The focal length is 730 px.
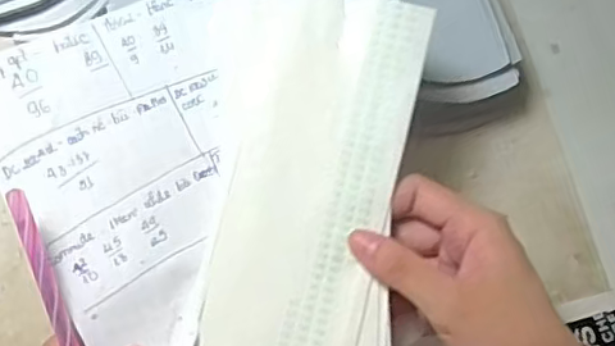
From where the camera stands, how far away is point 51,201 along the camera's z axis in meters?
0.309

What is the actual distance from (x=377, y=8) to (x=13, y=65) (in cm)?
16.4

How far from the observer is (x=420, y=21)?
1.116ft

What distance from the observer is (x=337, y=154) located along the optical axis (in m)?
0.340

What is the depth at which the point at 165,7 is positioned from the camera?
35.2 cm

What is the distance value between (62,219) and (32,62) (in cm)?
7.0

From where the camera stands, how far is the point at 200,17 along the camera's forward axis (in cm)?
35.2

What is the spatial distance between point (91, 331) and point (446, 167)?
0.757ft

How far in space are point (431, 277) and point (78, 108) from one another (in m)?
0.172

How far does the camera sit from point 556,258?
1.380ft

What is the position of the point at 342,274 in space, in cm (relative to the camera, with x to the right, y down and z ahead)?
(1.6, 4.7, 33.3)

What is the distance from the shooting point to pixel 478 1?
0.421 metres

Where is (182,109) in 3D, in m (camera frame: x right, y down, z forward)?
(-0.059, -0.030, 0.347)

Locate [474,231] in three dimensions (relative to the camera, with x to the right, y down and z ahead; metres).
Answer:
(0.074, 0.026, 0.323)

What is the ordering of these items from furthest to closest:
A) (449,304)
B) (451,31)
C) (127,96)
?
(451,31), (127,96), (449,304)

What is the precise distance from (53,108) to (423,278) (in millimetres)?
177

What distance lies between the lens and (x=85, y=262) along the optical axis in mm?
312

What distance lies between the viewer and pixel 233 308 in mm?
327

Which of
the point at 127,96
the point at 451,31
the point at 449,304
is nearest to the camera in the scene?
the point at 449,304

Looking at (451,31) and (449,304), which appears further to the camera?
(451,31)

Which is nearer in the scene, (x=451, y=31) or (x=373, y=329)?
(x=373, y=329)

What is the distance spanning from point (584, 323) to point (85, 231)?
0.278m

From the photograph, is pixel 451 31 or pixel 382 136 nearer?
pixel 382 136
